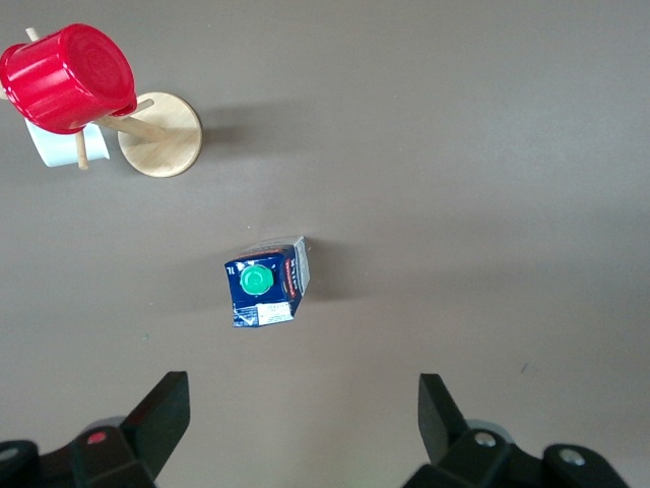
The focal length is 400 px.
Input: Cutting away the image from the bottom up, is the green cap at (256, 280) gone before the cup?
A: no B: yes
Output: B
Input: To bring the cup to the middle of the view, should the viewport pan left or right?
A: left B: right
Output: A
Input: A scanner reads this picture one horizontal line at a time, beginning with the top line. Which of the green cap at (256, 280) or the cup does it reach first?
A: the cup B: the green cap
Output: A
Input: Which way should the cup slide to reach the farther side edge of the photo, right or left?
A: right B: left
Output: A
